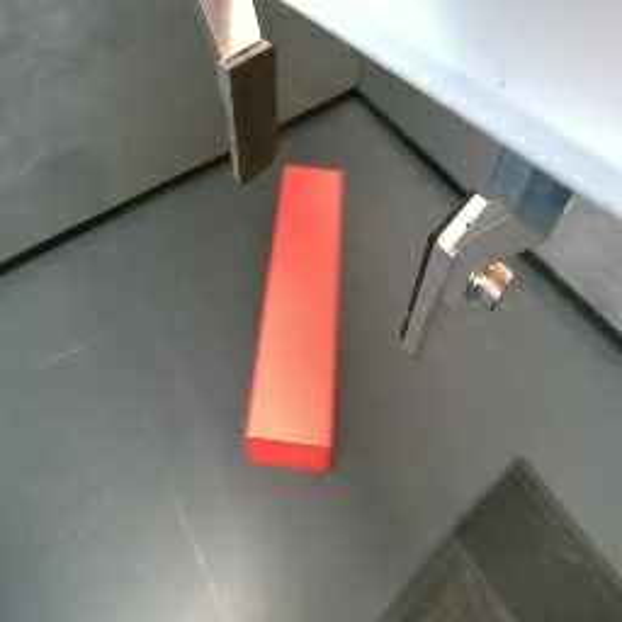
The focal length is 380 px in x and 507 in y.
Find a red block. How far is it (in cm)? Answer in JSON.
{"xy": [290, 423], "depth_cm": 17.7}
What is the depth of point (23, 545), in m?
0.174
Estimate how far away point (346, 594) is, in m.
0.169
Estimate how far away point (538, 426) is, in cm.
20.9
